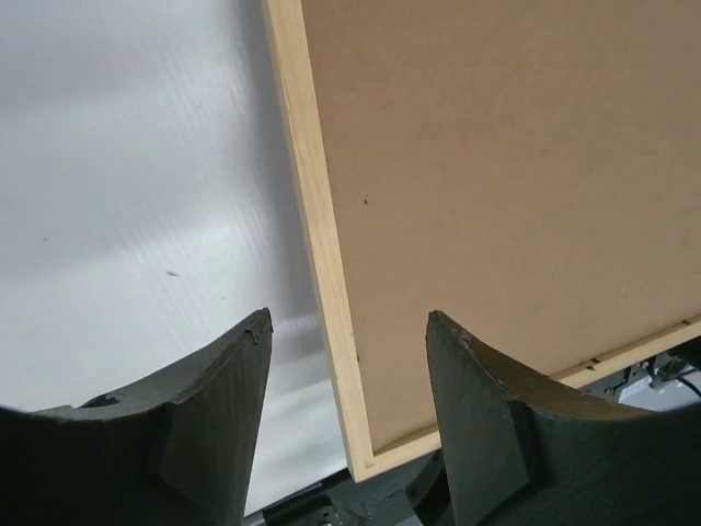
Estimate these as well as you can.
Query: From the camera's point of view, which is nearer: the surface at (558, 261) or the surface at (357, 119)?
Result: Going with the surface at (357, 119).
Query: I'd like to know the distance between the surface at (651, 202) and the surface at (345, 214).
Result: 29.5 cm or so.
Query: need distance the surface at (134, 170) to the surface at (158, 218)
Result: Around 3.0 cm, point to point.
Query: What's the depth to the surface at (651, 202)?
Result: Roughly 38.3 cm from the viewpoint.
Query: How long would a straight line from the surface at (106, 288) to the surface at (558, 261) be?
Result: Straight line: 34.1 cm.
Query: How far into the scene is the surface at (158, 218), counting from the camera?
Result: Approximately 25.2 cm.
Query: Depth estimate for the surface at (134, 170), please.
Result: I'd say 23.4 cm.
